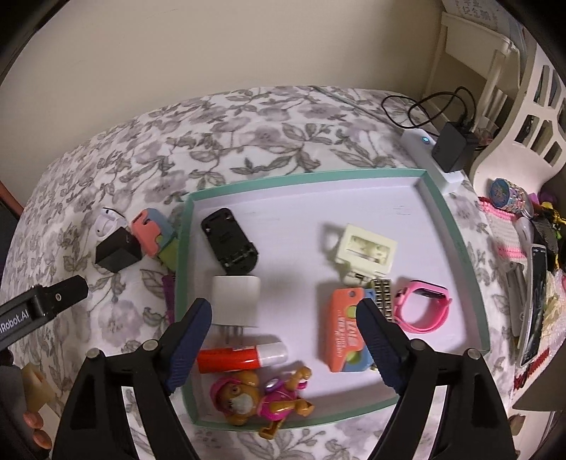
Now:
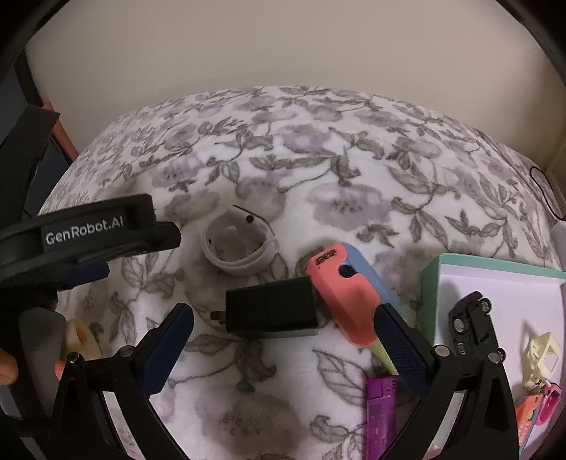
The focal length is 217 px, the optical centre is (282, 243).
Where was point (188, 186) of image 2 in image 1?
[91, 205]
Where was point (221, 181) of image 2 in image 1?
[106, 196]
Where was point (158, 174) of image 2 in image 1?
[76, 203]
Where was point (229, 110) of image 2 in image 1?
[115, 144]
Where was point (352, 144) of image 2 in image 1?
[174, 145]
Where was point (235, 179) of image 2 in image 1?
[112, 193]
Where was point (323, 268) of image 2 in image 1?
[136, 224]
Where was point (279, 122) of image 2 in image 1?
[140, 145]
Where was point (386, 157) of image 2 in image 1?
[197, 145]
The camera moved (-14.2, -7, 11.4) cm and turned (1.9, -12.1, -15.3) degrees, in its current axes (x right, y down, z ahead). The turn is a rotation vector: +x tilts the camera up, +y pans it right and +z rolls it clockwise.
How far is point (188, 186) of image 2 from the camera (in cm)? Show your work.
Match in image 1: (91, 205)
Lens distortion: too large to triangulate
Depth ≈ 22.3 cm
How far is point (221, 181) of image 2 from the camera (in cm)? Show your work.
Match in image 1: (106, 196)
Lens distortion: too large to triangulate
Depth ≈ 21.8 cm
